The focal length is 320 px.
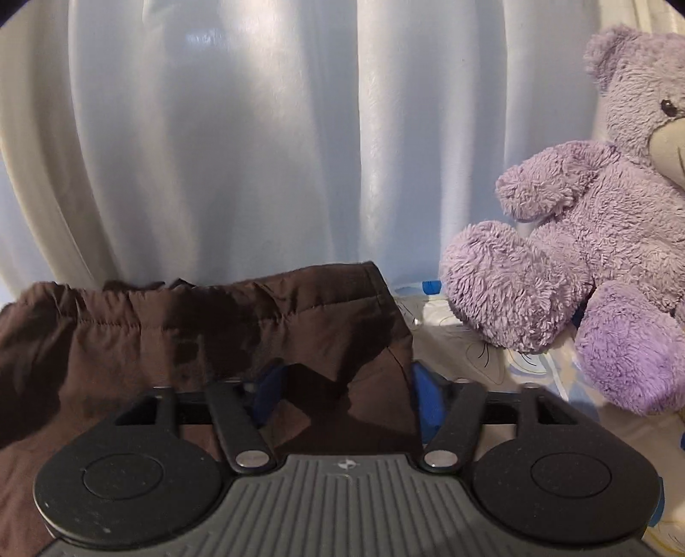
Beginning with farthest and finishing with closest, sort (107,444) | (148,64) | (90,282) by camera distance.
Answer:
(90,282) → (148,64) → (107,444)

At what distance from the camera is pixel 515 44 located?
257mm

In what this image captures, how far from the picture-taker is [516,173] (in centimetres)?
26.6

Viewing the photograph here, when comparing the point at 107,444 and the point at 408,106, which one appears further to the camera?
the point at 408,106

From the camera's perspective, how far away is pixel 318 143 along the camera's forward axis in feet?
1.11

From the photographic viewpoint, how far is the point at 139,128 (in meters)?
0.29

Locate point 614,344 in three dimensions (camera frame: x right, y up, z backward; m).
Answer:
(0.195, -0.035, -0.173)

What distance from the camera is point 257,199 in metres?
0.37

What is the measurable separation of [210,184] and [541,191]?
37.3 cm

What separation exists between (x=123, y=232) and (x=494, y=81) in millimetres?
532

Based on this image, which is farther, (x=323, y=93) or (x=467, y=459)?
(x=323, y=93)

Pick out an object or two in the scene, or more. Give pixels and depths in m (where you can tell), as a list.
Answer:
- purple teddy bear (579, 265): 0.242 m
- white curtain (256, 128): 0.320 m
- garment (171, 325)

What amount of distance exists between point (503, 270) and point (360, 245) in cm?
22.3

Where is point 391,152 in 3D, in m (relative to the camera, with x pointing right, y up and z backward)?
(0.050, 0.168, -0.344)

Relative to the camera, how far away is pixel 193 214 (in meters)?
0.37

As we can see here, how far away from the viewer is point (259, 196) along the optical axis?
371 millimetres

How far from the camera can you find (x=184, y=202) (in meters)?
0.36

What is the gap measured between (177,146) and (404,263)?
33.7 centimetres
